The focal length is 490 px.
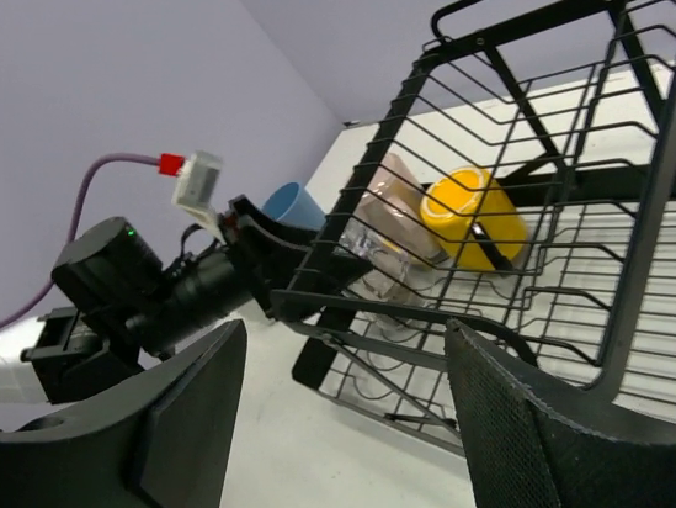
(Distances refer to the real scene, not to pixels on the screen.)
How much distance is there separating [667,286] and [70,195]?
2.657ft

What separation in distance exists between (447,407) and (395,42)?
608 millimetres

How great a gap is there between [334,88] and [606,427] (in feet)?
3.320

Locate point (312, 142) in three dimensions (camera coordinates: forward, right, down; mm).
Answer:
(1057, -56, -243)

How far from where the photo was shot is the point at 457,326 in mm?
138

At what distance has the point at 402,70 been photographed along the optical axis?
86.1 cm

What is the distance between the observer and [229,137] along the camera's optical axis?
93.8 cm

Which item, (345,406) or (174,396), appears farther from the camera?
(345,406)

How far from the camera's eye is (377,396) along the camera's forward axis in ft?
1.788

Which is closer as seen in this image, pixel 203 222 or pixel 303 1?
pixel 203 222

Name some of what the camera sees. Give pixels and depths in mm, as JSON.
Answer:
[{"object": "yellow mug", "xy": [474, 220], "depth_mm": 454}]

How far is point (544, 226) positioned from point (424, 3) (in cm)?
40.9

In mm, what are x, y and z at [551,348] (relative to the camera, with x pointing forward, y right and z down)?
(440, 196, 87)

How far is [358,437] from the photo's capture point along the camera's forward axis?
1.740ft

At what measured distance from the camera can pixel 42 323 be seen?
0.421 metres

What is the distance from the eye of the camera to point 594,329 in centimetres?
42.3

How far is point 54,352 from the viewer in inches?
15.66

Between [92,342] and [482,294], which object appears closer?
[92,342]
